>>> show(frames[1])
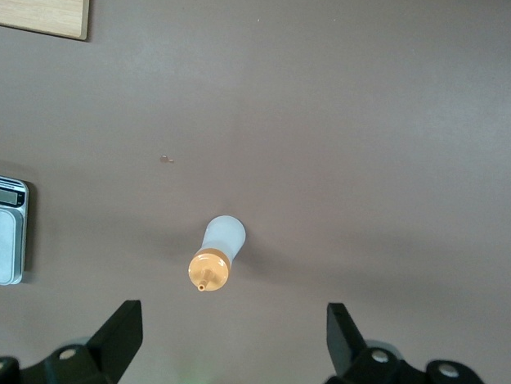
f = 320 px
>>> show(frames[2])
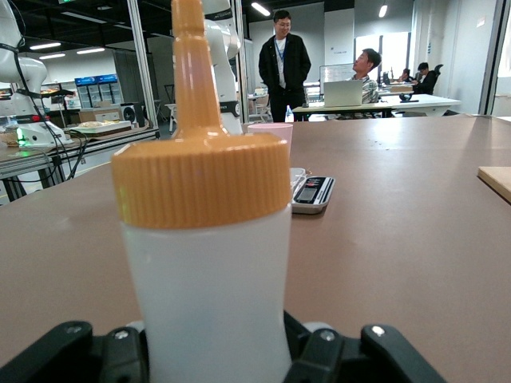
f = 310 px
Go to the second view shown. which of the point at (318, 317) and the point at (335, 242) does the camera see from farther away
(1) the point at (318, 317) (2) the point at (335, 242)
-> 2
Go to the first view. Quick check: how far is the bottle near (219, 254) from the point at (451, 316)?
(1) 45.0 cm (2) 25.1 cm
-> 1
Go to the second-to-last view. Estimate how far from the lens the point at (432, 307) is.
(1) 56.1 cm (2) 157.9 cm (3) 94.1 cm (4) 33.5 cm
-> 1
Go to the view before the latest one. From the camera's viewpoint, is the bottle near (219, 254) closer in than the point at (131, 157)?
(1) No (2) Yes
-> 2
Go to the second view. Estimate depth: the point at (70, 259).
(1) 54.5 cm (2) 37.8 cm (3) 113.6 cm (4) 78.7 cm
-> 2
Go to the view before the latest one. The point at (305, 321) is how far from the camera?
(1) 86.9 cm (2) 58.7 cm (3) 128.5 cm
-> 2
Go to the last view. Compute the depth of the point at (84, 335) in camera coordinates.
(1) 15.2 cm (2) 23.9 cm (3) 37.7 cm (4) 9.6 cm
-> 4
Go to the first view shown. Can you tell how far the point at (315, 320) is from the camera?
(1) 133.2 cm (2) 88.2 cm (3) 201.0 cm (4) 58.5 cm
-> 4
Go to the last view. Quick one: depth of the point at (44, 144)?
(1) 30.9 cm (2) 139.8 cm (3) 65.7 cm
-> 2
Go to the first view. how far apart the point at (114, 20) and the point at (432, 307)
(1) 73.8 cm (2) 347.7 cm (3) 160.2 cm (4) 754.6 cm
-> 1
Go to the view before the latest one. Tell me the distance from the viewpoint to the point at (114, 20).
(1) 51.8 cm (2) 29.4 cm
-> 1
